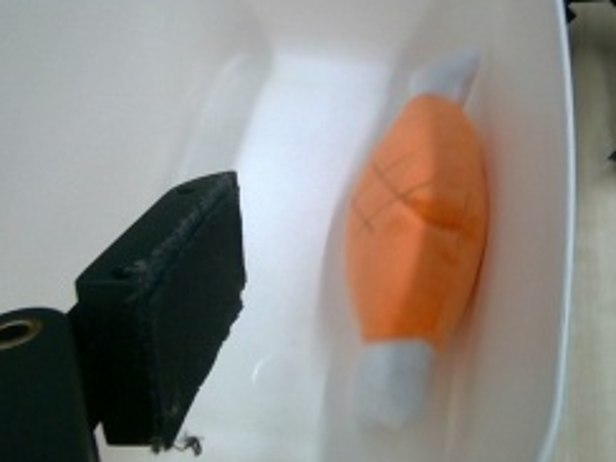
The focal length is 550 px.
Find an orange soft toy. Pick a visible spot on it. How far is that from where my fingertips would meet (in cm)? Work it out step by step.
Where the fingertips would meet: at (438, 208), depth ≈ 11.4 cm
Orange soft toy: at (420, 198), depth ≈ 23.3 cm
Forward = object depth − fingertip depth = 23.3 − 11.4 = 11.9 cm
Right of the fingertips ≈ 0.3 cm
Down from the fingertips ≈ 0.4 cm
Distance = √(forward² + right² + down²) = √(11.9² + 0.3² + 0.4²) = 11.9 cm
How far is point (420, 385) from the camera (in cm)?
23.0
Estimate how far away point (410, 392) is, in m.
0.228
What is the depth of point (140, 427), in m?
0.068
